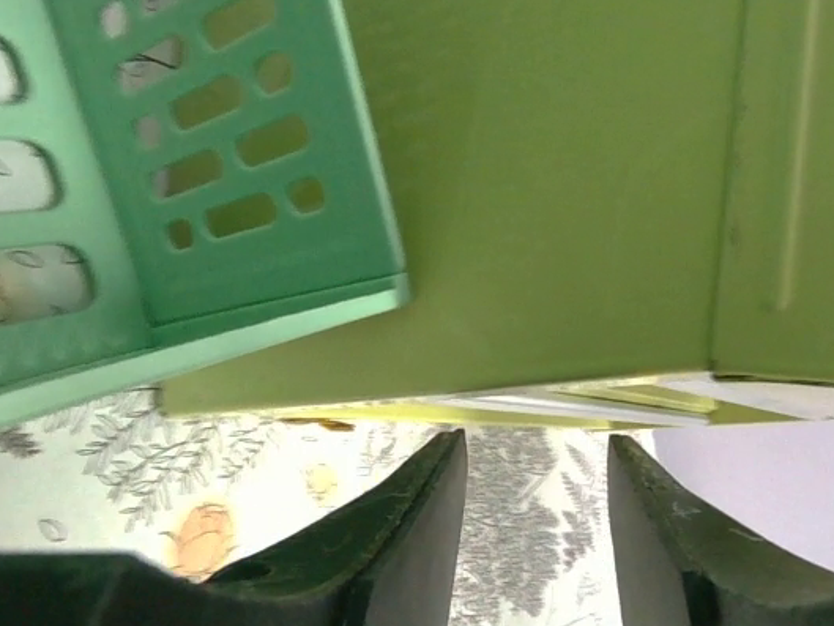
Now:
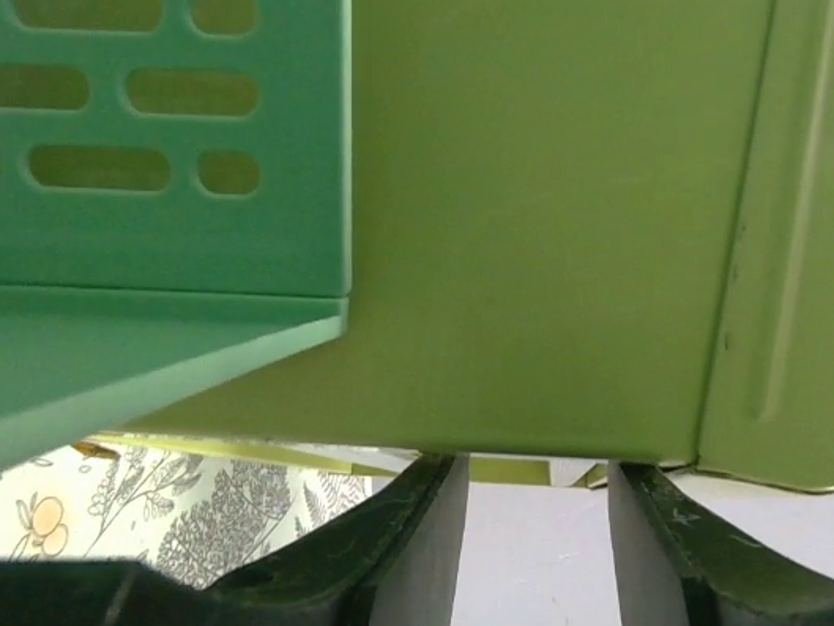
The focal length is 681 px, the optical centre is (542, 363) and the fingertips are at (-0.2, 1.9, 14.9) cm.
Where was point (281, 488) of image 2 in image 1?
[541, 447]
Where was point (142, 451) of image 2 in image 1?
[391, 425]
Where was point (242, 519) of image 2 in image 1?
[502, 476]
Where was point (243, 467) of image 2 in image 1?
[495, 431]
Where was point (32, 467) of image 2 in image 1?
[303, 442]
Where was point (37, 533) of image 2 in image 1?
[315, 491]
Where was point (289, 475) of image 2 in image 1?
[548, 435]
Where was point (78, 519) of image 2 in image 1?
[346, 480]
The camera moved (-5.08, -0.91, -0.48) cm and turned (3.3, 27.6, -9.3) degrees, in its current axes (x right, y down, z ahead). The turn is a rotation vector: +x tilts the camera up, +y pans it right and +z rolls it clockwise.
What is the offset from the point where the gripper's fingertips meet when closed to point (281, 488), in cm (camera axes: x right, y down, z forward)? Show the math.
Same point in image 1: (541, 447)
Lens distortion: small
With the camera's turn undone = (541, 447) rotated by (-3.3, -27.6, 9.3) degrees = (164, 471)
Shift in x = 164 - 281 = -117 px
Pixels from centre = 164 - 542 = -378 px
Depth = (focal length * move right - pixels from centre * move ahead) / shift = (681 * (-5.08) - (-378) * (-0.48)) / (-117) = (-3459.48 - 181.44) / (-117) = -3640.92 / (-117) = 31.1 cm
Right of the camera = (x - centre x) * depth / focal length = (281 - 542) * 31.1 / 681 = -11.9 cm
Down from the camera = (y - centre y) * depth / focal length = (488 - 363) * 31.1 / 681 = 5.7 cm
Offset = (right, down, depth) - fingertips = (-11.9, 5.7, 31.1) - (-0.2, 1.9, 14.9) = (-11.7, 3.8, 16.2) cm
Would the fingertips close on that exact spot? no
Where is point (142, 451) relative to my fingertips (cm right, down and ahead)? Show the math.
Same point in image 1: (391, 425)
Lens distortion: small
With the camera's turn undone = (391, 425) rotated by (-3.3, -27.6, 9.3) degrees = (-49, 424)
Shift in x = -49 - 142 = -191 px
Pixels from centre = -49 - 542 = -591 px
Depth = (focal length * move right - pixels from centre * move ahead) / shift = (681 * (-5.08) - (-591) * (-0.48)) / (-191) = (-3459.48 - 283.68) / (-191) = -3743.16 / (-191) = 19.6 cm
Right of the camera = (x - centre x) * depth / focal length = (142 - 542) * 19.6 / 681 = -11.5 cm
Down from the camera = (y - centre y) * depth / focal length = (451 - 363) * 19.6 / 681 = 2.5 cm
Offset = (right, down, depth) - fingertips = (-11.5, 2.5, 19.6) - (-0.2, 1.9, 14.9) = (-11.3, 0.6, 4.7) cm
Would the fingertips close on that exact spot? no
